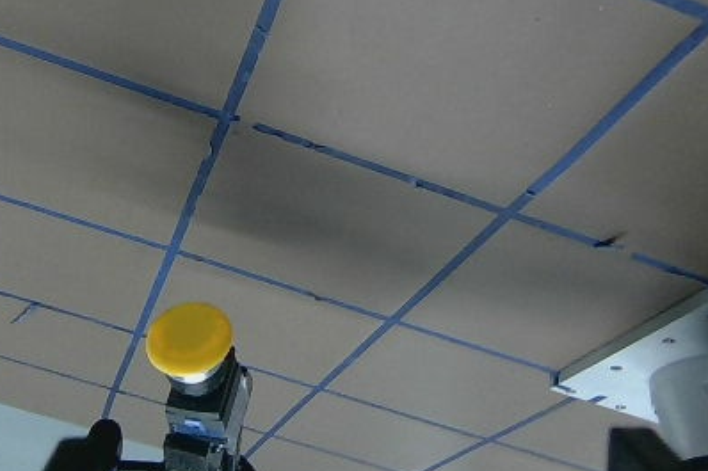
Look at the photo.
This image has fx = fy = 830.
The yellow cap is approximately six centimetres in width.
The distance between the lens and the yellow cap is fifty-six centimetres.
